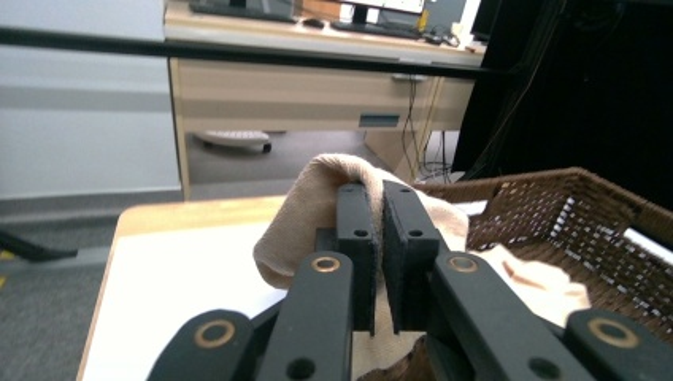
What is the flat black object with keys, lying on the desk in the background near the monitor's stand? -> It is a computer keyboard.
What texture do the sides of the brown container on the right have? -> A woven texture with small gaps
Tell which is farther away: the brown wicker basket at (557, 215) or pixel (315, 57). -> pixel (315, 57)
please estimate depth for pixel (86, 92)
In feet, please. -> 3.9 ft
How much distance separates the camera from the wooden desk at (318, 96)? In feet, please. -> 5.0 ft
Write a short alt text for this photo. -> A black robot gripper holds a beige cloth above a table in an office.
